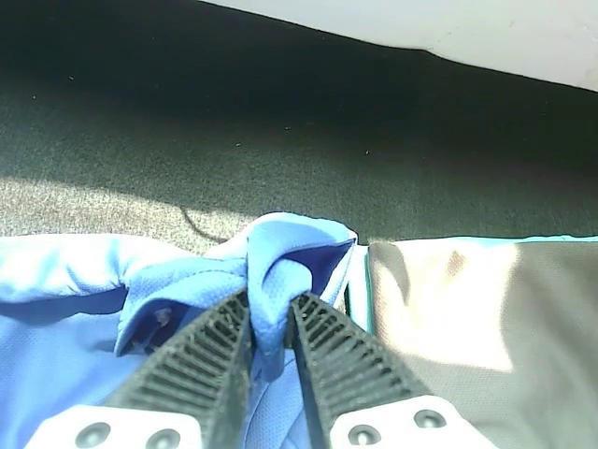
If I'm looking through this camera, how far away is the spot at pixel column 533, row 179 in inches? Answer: The depth is 12.2 inches.
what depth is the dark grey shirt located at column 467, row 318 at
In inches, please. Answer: Estimated at 9.0 inches.
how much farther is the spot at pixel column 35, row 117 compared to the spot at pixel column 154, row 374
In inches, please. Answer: Roughly 7.8 inches.
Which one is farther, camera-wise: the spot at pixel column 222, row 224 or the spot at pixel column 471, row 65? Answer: That would be the spot at pixel column 471, row 65.
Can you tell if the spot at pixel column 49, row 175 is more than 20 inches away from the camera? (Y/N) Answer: N
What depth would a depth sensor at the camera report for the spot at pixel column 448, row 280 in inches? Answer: Roughly 9.5 inches.
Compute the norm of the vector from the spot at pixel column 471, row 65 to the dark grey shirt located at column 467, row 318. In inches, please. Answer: About 8.4 inches apart.
